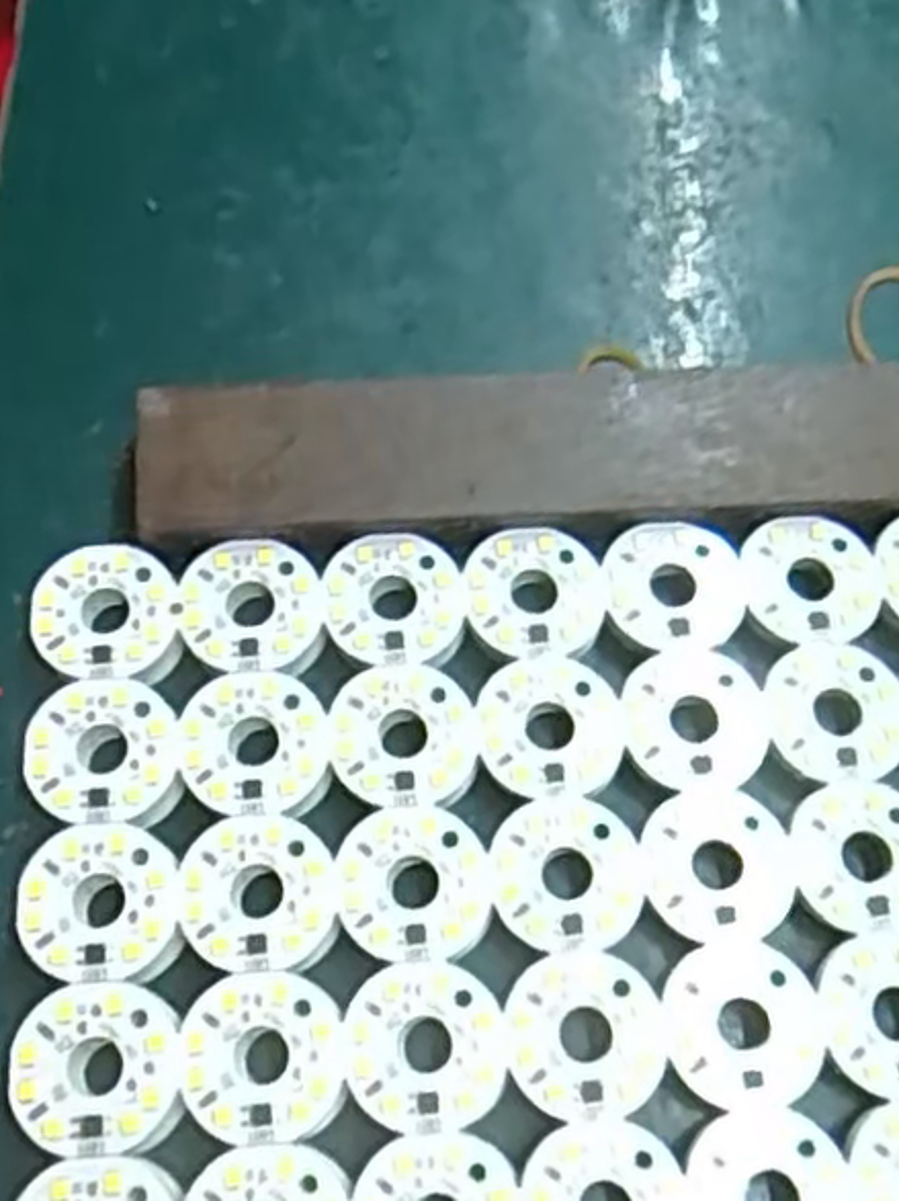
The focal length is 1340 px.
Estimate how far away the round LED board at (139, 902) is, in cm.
26.1
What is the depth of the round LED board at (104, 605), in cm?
28.8
